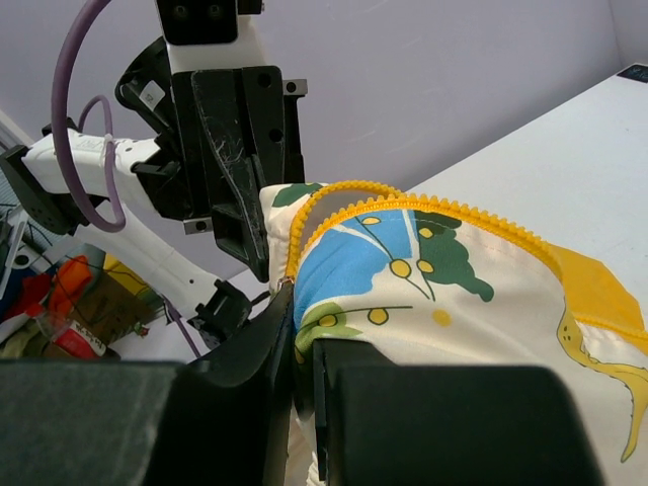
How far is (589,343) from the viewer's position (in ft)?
0.405

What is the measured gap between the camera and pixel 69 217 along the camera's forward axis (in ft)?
1.600

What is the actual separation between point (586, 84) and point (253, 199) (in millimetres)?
828

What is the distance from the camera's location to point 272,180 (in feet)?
0.681

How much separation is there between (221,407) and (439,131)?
828mm

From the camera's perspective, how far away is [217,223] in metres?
0.238

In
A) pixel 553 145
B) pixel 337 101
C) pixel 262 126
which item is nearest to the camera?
pixel 262 126

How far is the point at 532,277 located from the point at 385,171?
0.744m

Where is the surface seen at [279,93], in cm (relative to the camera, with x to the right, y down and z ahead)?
(-2.5, -8.7, 22.0)

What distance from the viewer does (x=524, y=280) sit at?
0.116 metres

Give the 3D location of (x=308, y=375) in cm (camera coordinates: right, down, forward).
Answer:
(-0.4, 3.1, 9.8)

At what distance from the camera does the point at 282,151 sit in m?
0.216

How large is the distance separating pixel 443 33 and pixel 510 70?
0.149 meters

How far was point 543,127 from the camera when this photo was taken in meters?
0.714

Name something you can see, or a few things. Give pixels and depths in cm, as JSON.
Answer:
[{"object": "printed fabric", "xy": [395, 253], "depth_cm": 11.0}]

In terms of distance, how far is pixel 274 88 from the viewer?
22.0 cm

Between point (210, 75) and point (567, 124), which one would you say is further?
point (567, 124)

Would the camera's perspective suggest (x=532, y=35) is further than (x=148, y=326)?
No
